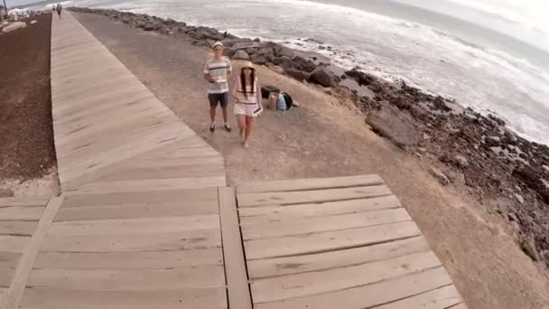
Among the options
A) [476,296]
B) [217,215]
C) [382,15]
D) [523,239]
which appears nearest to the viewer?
[217,215]

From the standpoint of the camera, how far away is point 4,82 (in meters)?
12.8

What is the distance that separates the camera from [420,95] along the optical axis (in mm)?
17891

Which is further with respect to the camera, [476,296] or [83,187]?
[476,296]

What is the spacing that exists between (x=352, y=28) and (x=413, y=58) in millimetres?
8713

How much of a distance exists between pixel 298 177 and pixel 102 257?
4355 mm

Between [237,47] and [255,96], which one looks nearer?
[255,96]

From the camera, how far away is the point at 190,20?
34.9 meters

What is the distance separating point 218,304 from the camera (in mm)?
3402

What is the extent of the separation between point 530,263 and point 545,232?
2.58 metres

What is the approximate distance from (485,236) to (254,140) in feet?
18.8

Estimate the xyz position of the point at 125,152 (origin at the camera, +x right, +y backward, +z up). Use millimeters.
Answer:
(-2604, -6070, 40)

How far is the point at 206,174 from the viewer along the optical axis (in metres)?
5.45

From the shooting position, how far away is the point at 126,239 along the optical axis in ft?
13.3

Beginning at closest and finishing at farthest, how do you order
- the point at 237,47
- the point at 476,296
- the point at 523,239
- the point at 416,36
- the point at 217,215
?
1. the point at 217,215
2. the point at 476,296
3. the point at 523,239
4. the point at 237,47
5. the point at 416,36

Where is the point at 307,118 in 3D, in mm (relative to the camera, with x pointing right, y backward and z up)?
(994, -10445, 1076)

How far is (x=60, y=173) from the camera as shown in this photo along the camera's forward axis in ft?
18.1

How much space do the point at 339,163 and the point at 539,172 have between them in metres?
10.0

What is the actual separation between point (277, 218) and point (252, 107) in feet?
10.3

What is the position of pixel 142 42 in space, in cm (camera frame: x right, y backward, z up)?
(-718, -1880, 605)

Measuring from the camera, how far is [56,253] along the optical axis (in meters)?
3.82

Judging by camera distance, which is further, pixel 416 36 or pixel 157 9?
pixel 157 9

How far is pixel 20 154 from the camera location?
7.61m
